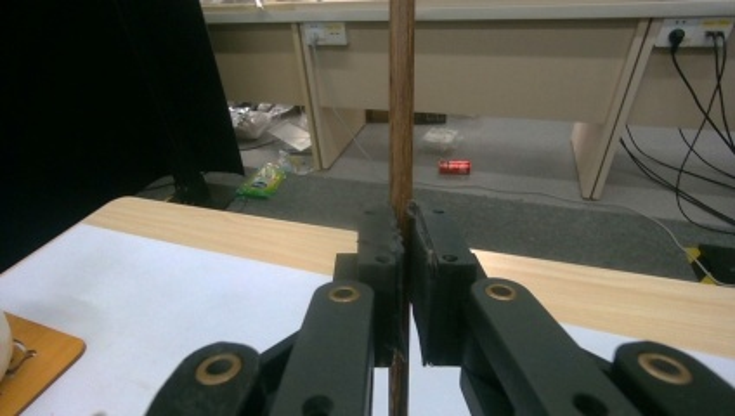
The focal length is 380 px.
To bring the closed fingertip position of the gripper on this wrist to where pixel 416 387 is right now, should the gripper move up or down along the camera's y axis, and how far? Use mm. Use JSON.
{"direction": "down", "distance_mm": 125}

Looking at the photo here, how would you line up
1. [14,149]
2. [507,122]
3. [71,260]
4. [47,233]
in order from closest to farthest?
[71,260] → [14,149] → [47,233] → [507,122]

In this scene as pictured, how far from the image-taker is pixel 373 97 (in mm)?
1595

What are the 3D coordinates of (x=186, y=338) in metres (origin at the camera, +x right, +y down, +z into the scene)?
(-0.159, 0.114, 0.328)

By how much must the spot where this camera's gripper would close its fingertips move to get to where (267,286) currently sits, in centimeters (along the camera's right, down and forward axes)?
(-10.7, 7.0, 25.7)

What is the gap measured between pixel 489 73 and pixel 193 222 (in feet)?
4.045

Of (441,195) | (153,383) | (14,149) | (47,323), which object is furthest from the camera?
(441,195)

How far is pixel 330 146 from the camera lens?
6.210 ft

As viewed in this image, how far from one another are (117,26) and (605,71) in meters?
1.631

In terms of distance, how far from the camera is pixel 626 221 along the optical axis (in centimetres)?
141.8

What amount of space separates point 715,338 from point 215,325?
1.397ft

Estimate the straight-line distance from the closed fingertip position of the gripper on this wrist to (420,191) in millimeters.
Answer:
1593

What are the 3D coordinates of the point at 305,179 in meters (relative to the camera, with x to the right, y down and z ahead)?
(-0.300, -0.143, 1.836)

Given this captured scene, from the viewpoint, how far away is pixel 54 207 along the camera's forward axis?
114.1 cm

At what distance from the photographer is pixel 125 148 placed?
1.349 meters

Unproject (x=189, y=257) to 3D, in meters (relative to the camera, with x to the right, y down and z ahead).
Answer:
(-0.197, 0.054, 0.416)

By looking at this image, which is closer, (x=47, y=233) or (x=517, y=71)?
(x=47, y=233)

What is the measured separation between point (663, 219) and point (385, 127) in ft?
4.659

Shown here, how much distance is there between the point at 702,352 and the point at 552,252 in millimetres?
1076

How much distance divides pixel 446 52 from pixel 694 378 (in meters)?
1.484

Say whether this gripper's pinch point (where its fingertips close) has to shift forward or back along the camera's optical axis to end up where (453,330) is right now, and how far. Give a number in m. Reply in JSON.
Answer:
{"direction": "back", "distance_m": 0.036}

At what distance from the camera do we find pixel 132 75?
131.3 centimetres

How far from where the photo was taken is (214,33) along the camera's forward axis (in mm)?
1641

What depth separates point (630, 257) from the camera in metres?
1.263

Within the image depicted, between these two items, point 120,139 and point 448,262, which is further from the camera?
point 120,139

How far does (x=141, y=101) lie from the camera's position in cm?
137.4
